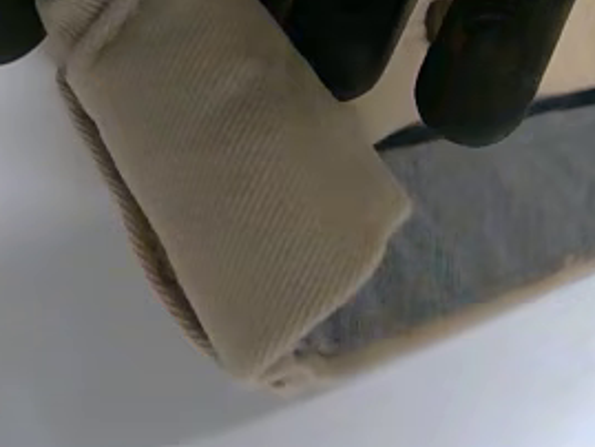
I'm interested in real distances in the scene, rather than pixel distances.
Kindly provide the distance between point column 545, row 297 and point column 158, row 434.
about 10.7cm
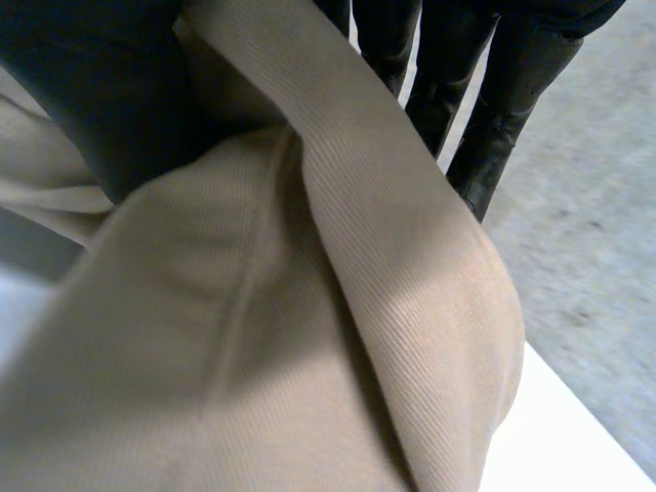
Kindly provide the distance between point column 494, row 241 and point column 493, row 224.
about 2.4cm
